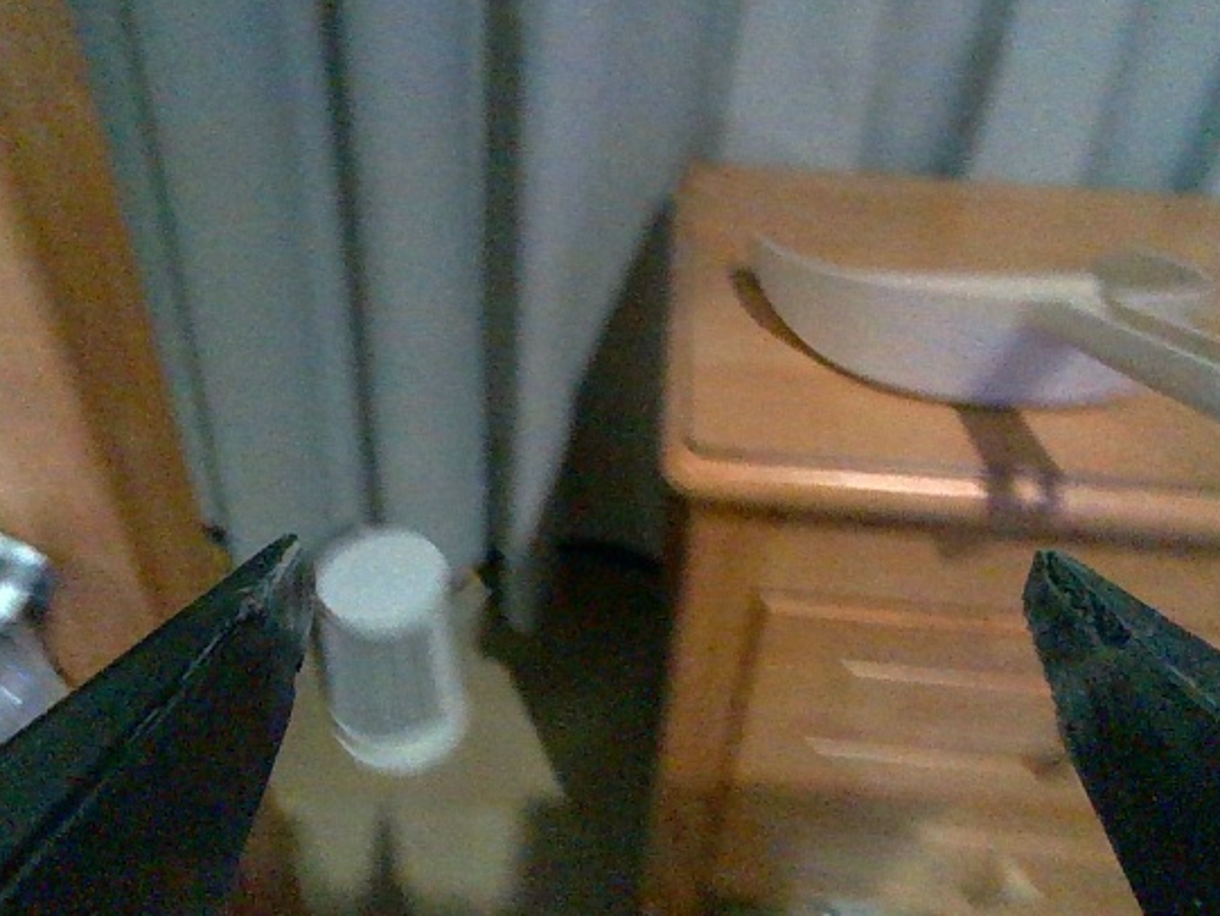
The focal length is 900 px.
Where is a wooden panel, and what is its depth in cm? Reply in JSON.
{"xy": [5, 285], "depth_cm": 29.7}
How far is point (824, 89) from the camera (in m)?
0.676
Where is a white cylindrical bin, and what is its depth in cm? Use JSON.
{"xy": [391, 648], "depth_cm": 76.3}
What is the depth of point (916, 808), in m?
0.517
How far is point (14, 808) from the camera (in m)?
0.064
